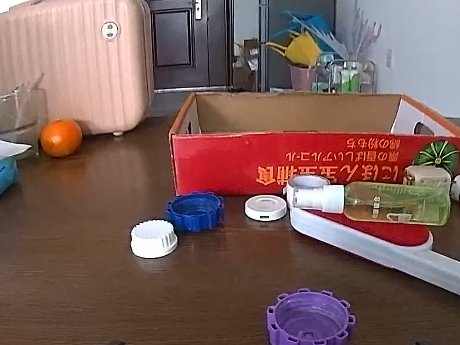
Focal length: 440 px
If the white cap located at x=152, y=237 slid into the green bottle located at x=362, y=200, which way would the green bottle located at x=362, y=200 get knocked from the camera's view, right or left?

right

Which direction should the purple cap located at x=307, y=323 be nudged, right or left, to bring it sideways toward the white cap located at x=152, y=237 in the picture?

left

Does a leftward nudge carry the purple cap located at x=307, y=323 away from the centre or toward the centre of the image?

toward the centre

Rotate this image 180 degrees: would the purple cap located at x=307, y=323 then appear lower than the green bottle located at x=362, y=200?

no

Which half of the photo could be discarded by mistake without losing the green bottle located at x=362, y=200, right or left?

left

